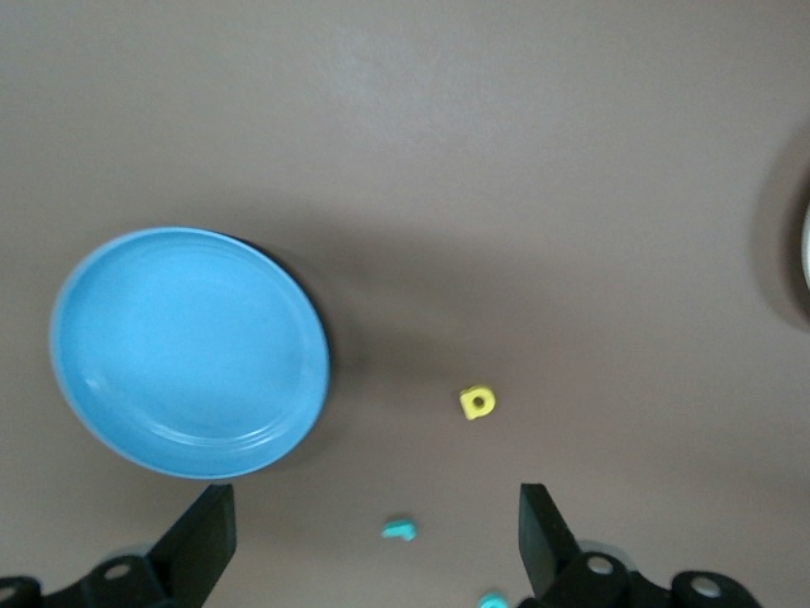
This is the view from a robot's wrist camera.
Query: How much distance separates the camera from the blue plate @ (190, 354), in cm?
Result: 38.1 cm.
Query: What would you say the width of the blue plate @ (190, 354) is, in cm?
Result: 19.8 cm or so.
